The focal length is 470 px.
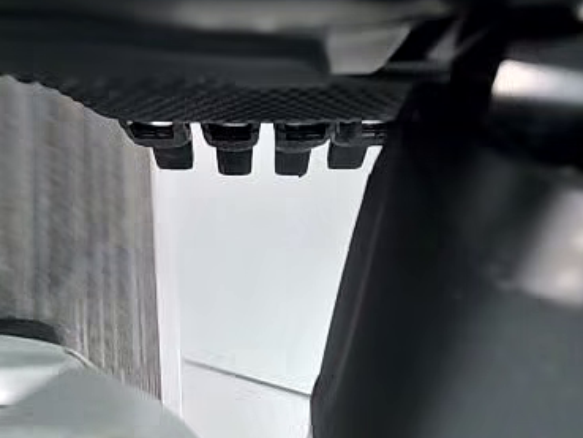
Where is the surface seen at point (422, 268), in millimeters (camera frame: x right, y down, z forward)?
(13, 5, 47)

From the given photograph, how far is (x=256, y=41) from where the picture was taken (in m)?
0.052

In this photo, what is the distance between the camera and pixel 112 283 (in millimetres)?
615

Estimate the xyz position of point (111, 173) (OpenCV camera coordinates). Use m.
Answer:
(-0.249, -0.064, 0.640)

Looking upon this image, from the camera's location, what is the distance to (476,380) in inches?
1.74

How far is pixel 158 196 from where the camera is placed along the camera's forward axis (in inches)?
26.14

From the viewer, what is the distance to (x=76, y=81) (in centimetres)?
6.3

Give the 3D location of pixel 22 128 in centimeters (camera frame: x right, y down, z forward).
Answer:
(-34.9, -11.8, 59.7)

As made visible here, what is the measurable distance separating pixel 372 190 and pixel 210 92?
27 millimetres

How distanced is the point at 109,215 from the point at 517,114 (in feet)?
2.112

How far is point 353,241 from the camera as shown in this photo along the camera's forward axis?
6.2 centimetres

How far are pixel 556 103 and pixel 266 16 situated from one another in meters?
0.029

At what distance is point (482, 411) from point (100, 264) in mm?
632

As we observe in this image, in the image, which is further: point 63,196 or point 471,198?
point 63,196

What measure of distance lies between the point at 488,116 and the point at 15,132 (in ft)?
2.203

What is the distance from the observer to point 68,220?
1.978 feet

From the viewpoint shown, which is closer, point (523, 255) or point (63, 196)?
point (523, 255)

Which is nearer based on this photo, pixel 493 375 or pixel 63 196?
pixel 493 375

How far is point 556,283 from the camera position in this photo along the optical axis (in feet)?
0.134

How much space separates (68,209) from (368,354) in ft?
2.069

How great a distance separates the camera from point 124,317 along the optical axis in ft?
2.018
